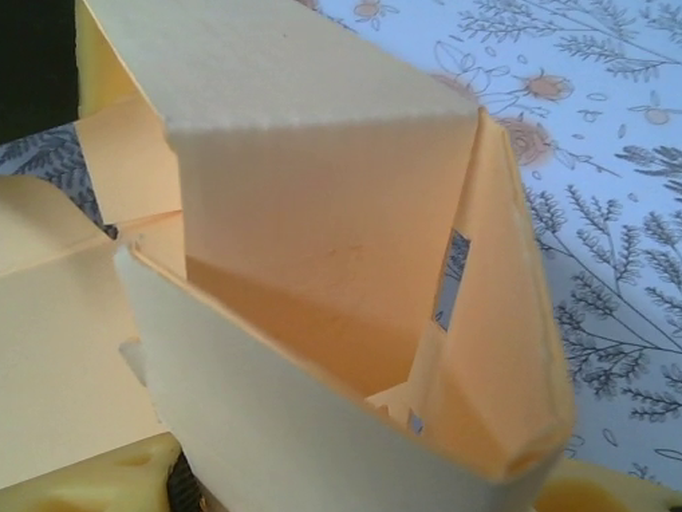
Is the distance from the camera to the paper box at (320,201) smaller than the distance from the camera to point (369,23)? Yes
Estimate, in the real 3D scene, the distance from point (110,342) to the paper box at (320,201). Around 5 inches
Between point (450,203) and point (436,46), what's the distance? Around 8 inches
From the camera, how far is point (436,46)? Around 10 inches
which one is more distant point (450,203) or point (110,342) Point (110,342)
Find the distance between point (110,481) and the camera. Around 3 inches
